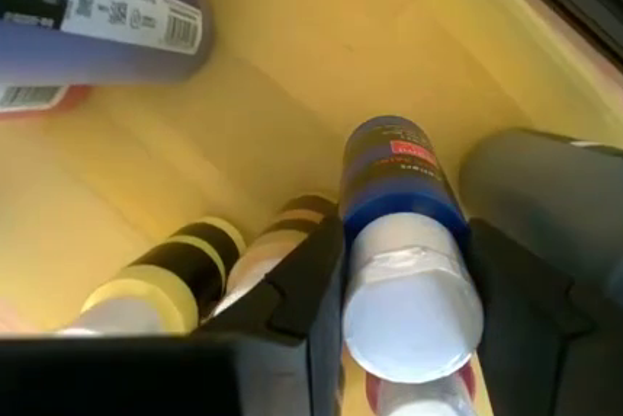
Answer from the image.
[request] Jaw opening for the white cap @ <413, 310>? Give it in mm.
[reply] 25 millimeters
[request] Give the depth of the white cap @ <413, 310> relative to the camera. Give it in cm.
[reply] 8.6 centimeters
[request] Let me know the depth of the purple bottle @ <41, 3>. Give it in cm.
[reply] 10.3 centimeters
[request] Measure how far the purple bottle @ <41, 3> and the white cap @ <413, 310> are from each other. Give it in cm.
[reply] 10.3 centimeters
